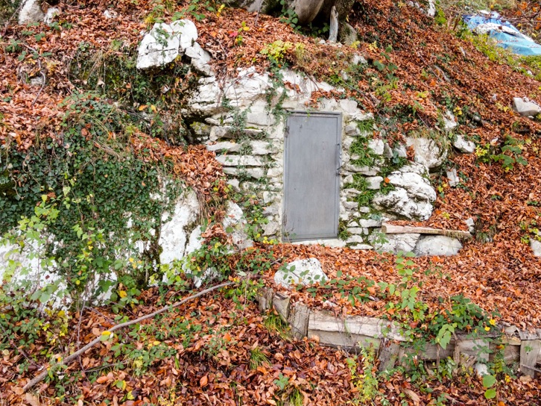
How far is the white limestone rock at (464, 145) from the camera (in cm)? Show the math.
Endpoints: (453, 138), (474, 151)
Real span ≈ 40.9 cm
Apparent span = √((474 - 453)² + (151 - 138)²) = 25 px
Focal length ≈ 410 px
Distance = focal length · real span / apparent span = 410 · 40.9 / 25 = 670.8 cm
